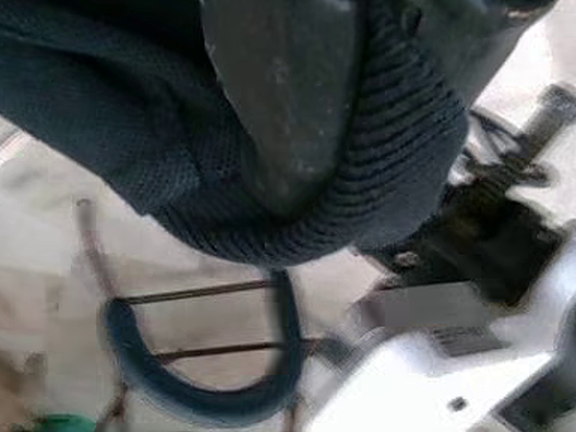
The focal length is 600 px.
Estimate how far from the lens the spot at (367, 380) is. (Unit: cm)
13.0 cm
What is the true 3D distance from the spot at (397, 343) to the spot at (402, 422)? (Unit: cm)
2.9 cm
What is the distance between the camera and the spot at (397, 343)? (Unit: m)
0.126 m
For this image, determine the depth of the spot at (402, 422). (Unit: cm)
14.3 cm
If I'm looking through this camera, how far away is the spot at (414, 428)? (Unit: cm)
14.8 cm
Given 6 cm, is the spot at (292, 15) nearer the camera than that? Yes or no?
No
